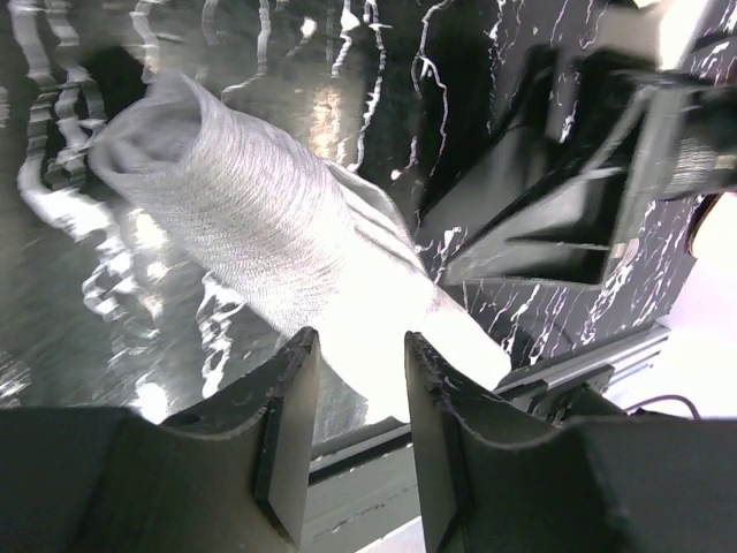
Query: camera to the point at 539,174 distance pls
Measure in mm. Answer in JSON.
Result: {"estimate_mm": 280}
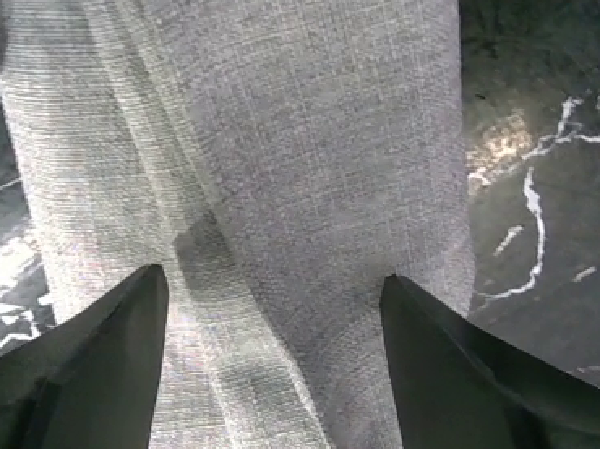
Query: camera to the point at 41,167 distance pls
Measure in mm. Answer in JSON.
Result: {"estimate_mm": 145}
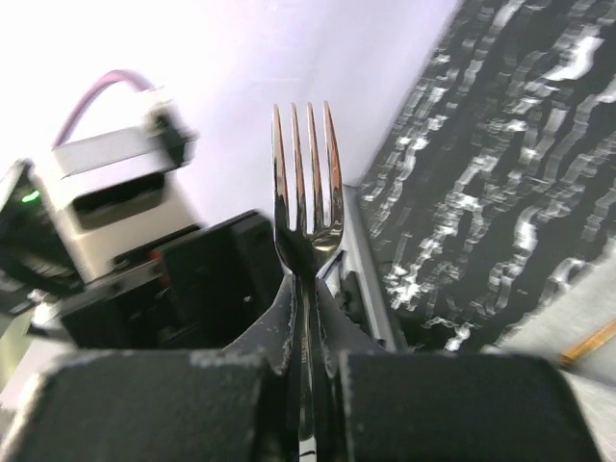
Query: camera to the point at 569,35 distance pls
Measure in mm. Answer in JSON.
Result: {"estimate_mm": 299}
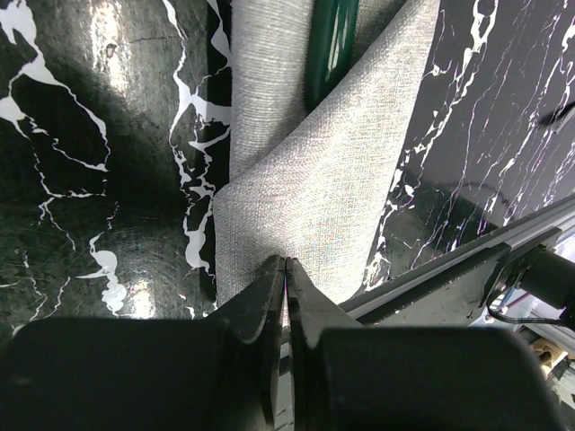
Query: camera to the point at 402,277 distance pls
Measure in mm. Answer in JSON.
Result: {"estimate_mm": 295}
